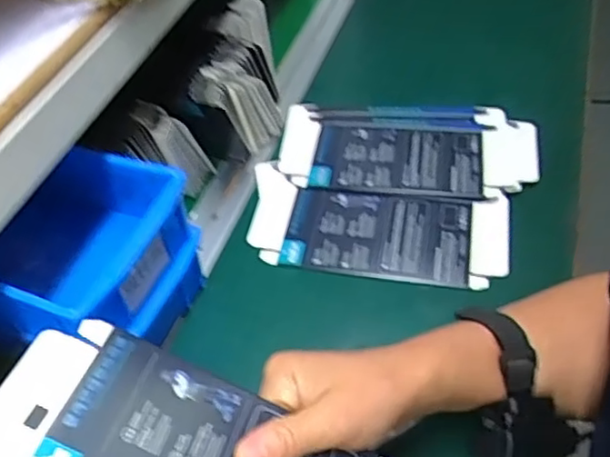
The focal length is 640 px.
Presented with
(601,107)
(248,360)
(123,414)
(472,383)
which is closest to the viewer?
(123,414)

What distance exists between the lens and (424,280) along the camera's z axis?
1.763 ft

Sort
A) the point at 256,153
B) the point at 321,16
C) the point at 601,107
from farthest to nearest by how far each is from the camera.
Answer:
1. the point at 601,107
2. the point at 321,16
3. the point at 256,153

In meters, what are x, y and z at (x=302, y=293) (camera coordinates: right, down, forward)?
(-0.002, 0.055, 0.541)

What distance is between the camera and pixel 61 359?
33.6 cm

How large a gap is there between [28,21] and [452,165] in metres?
0.380

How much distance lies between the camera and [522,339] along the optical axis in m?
0.406

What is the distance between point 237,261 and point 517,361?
0.827 feet

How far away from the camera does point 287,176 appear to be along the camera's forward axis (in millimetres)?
622

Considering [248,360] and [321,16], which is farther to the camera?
[321,16]

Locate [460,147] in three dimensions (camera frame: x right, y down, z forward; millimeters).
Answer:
(152, -79, 626)

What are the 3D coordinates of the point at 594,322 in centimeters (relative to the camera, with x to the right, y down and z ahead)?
(19.0, 6.2, 42.1)

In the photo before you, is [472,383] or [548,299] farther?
[548,299]

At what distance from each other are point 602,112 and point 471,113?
0.497m

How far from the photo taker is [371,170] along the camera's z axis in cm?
61.2

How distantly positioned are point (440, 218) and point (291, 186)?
0.144 meters

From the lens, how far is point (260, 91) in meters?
0.606

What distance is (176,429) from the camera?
0.322m

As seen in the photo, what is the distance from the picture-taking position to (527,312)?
0.437 metres

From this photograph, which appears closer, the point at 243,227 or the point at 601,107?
the point at 243,227

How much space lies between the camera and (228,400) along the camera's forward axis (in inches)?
13.55

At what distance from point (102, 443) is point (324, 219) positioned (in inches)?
12.64

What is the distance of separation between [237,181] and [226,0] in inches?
7.11
